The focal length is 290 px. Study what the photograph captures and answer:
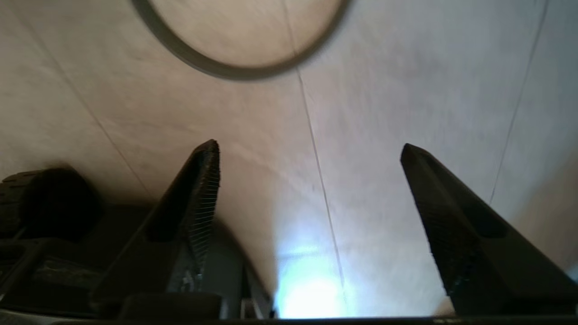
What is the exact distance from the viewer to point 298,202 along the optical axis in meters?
0.555

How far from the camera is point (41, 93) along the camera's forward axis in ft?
1.337

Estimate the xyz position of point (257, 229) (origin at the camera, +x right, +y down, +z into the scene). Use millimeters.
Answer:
(-63, 136, 595)

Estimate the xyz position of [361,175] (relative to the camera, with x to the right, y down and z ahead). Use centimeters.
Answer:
(12.9, 2.3, 51.7)

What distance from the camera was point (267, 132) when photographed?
0.460m

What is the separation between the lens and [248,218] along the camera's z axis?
0.575m

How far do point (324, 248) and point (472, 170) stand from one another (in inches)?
13.00

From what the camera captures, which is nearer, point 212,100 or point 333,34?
point 333,34

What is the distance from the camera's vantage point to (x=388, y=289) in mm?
751

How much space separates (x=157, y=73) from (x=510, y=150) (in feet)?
1.882

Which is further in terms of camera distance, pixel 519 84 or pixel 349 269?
pixel 349 269

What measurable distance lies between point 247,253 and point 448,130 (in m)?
0.466

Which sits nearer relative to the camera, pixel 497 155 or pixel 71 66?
pixel 71 66

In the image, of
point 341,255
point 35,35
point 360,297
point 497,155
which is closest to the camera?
point 35,35

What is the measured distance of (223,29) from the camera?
0.364 meters

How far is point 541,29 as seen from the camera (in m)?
0.369

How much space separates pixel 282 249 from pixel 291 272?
0.092 metres

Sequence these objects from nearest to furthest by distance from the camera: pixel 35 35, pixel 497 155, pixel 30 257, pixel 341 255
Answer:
pixel 30 257
pixel 35 35
pixel 497 155
pixel 341 255

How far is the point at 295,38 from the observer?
1.217ft

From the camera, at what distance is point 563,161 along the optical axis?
1.668 feet

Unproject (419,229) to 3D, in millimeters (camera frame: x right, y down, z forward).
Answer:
(277, 142, 612)

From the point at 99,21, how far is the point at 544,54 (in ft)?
1.904

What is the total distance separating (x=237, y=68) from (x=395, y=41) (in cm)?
21.0
